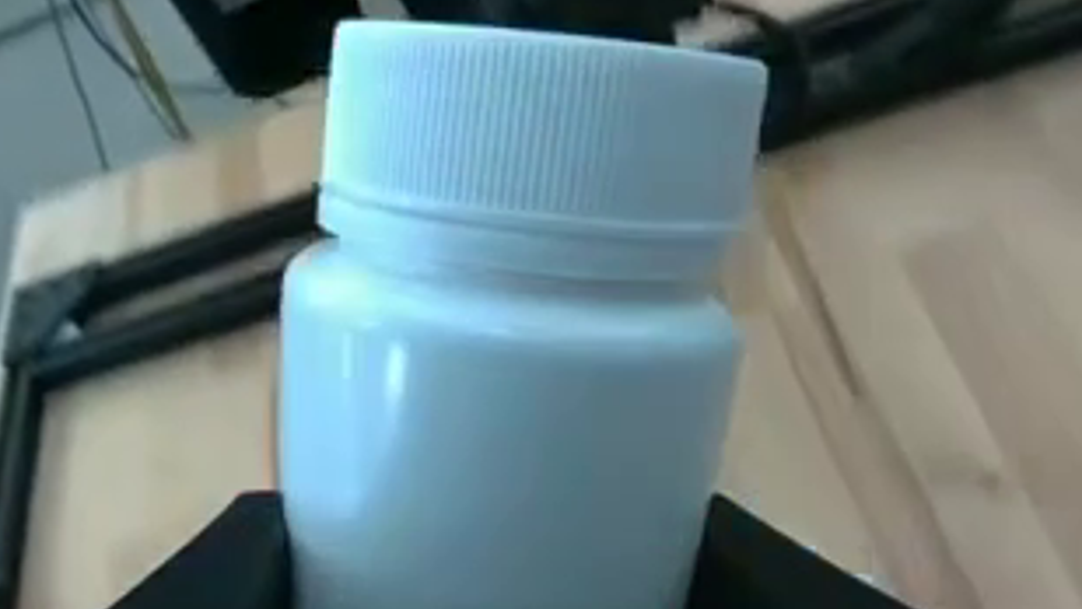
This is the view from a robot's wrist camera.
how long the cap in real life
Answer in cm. My estimate is 3.2 centimeters.
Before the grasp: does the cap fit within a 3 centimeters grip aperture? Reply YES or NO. YES.
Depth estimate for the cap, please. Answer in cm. Close to 7.8 centimeters.
